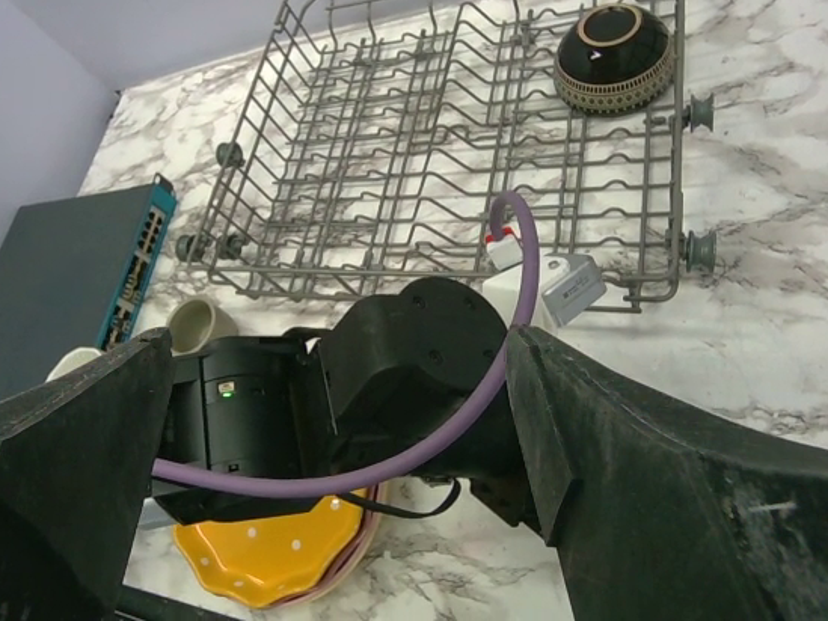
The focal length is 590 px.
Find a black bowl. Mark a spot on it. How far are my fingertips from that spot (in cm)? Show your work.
Where the fingertips would meet: at (341, 341), depth ≈ 14.9 cm
Black bowl: at (617, 56), depth ≈ 52.7 cm
Forward = object depth − fingertip depth = 52.7 − 14.9 = 37.8 cm
Right of the fingertips ≈ 23.3 cm
Down from the fingertips ≈ -20.6 cm
Straight-line distance = √(forward² + right² + down²) = √(37.8² + 23.3² + (-20.6)²) = 48.9 cm
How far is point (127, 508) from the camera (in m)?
0.119
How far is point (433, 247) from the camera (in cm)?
56.8
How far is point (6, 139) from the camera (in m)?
0.892
